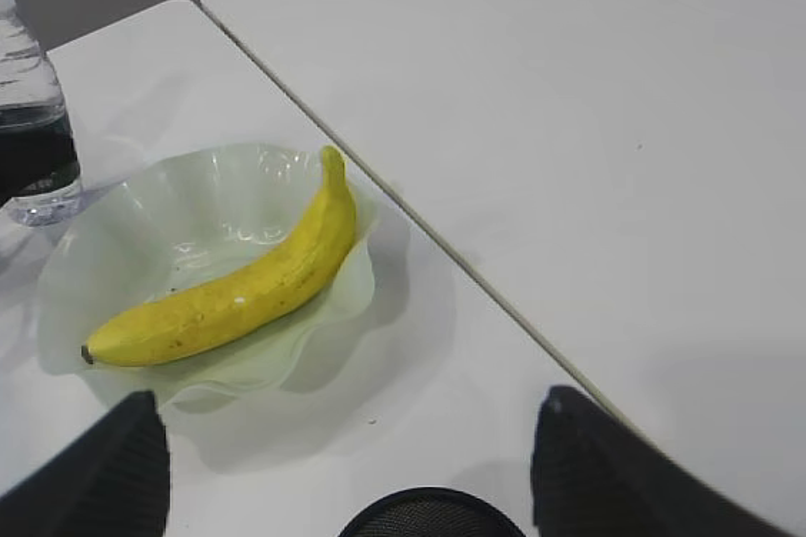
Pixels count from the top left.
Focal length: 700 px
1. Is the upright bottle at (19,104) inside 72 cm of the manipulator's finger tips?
Yes
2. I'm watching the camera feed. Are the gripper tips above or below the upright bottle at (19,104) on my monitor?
Below
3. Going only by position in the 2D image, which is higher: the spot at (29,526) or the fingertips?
The fingertips
